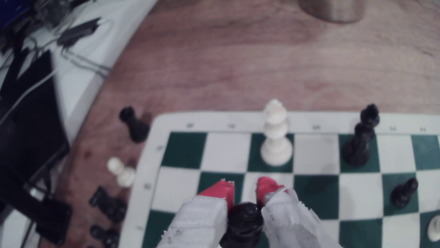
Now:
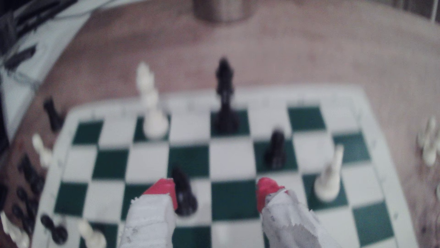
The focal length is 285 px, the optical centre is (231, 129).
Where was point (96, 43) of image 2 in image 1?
[181, 26]
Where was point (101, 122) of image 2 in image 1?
[202, 136]
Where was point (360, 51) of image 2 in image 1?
out of view
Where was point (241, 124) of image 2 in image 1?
[370, 159]
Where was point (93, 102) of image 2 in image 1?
[189, 107]
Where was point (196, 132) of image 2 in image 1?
[324, 163]
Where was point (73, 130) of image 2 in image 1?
[164, 143]
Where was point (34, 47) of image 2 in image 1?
[95, 21]
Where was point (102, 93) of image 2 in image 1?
[199, 96]
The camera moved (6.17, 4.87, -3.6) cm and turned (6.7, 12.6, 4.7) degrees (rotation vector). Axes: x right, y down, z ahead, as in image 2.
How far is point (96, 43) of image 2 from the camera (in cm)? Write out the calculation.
Same point in image 1: (181, 26)
Lens distortion: too large to triangulate
Estimated depth ≈ 40.1 cm
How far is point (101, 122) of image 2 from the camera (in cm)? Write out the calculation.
Same point in image 1: (202, 136)
Lens distortion: too large to triangulate
Estimated depth ≈ 27.3 cm
